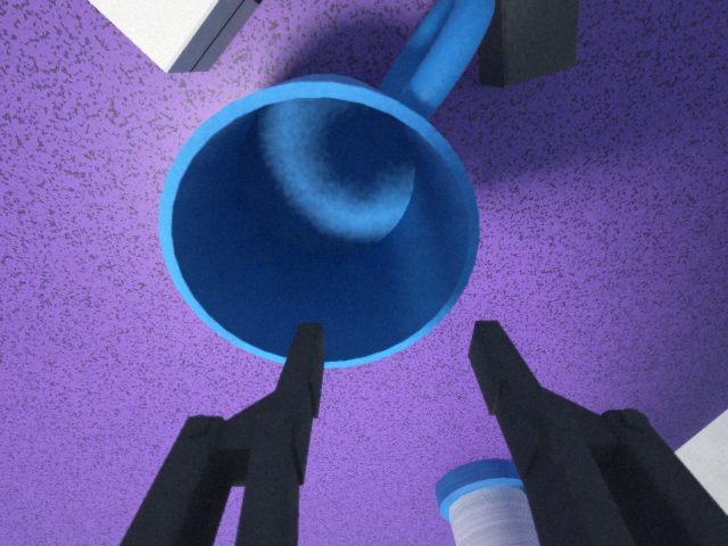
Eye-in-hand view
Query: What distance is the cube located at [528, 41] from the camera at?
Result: About 4.6 inches
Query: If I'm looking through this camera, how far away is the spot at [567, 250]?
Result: About 7.7 inches
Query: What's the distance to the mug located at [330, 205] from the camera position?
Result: About 6.5 inches
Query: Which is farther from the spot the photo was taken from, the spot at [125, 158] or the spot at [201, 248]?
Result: The spot at [125, 158]
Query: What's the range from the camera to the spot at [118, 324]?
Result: About 7.8 inches
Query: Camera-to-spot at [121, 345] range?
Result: About 8.1 inches
